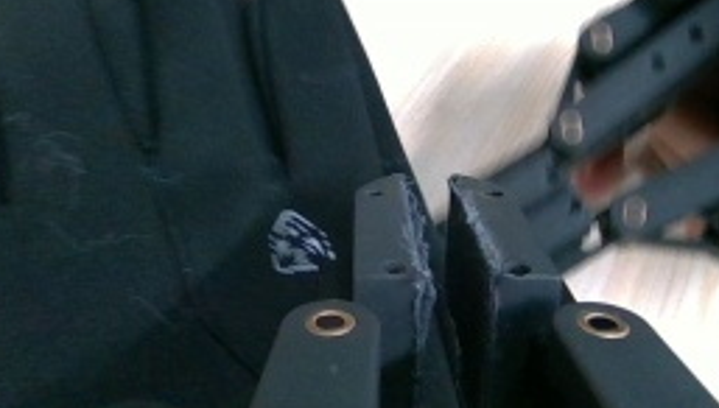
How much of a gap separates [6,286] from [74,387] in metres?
0.02

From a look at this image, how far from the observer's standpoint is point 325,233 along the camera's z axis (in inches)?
5.90

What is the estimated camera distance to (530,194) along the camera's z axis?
13.4cm

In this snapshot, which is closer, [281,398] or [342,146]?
[281,398]

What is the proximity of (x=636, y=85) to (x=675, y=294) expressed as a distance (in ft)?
0.34

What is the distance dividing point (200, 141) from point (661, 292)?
15.8 centimetres

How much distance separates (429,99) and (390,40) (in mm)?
25

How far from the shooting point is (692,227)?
0.12m

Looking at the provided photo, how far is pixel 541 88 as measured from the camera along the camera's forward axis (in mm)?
226

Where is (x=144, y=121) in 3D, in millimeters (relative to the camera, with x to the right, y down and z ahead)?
(-52, -20, 148)

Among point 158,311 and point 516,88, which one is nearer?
point 158,311

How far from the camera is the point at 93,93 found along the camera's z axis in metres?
0.14

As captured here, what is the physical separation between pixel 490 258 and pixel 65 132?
9.7 centimetres

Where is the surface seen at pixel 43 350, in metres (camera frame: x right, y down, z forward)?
(-0.052, 0.024, 0.101)

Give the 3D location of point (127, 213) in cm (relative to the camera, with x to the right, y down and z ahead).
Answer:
(-4.8, 0.2, 12.6)

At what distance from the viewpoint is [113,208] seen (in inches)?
4.91

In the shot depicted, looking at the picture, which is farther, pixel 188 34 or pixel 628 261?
pixel 628 261

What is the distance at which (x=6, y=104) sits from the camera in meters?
0.12

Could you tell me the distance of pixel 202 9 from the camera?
0.17 m

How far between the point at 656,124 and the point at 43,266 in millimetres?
139

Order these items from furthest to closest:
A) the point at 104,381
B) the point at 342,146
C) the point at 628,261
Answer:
the point at 628,261, the point at 342,146, the point at 104,381

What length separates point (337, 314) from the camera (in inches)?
2.89

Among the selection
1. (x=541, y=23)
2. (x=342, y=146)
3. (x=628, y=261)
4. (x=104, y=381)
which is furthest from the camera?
(x=541, y=23)
